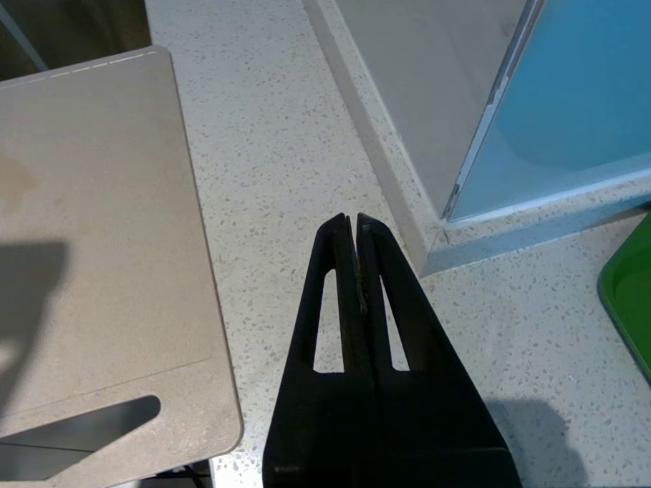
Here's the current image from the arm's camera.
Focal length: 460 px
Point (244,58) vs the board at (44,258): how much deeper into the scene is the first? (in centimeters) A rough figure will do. ~9 centimetres
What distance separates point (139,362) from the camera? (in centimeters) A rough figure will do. ~32 centimetres
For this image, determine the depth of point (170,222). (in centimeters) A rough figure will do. ~37 centimetres
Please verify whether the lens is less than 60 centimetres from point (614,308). yes
